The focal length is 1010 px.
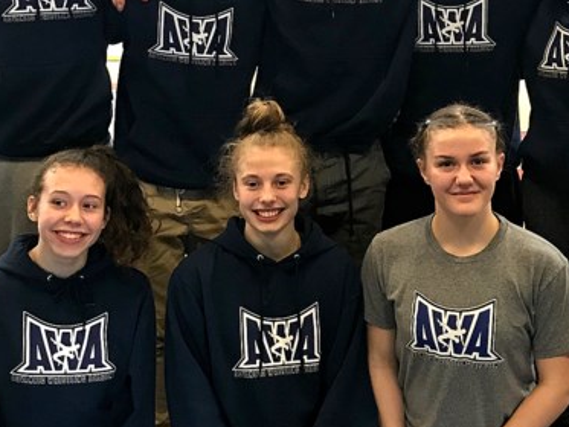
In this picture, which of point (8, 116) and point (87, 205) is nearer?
point (87, 205)

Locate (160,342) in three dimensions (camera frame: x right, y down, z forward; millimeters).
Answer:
(-372, 389, 3047)

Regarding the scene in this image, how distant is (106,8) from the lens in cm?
281

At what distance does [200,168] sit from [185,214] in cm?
14

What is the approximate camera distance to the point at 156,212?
113 inches

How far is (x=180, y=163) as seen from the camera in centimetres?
284

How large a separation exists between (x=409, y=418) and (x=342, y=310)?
31 cm

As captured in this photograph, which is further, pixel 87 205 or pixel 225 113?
pixel 225 113

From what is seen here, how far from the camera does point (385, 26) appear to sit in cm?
280

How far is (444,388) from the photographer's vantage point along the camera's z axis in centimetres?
236

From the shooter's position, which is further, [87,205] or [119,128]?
[119,128]

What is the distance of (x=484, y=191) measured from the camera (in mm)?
2321

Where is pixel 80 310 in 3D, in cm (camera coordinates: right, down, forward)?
(-48, 23, 237)

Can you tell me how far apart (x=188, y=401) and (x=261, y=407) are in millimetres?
174

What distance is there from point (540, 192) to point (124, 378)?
49.7 inches

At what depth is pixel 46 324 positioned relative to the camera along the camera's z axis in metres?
2.35

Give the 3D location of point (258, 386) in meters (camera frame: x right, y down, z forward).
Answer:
(-0.06, 0.41, 2.37)

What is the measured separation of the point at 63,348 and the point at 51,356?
0.03 metres

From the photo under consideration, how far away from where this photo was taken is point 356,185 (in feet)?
9.33

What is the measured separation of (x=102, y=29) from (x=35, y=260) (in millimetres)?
761

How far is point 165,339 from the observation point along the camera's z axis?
234cm
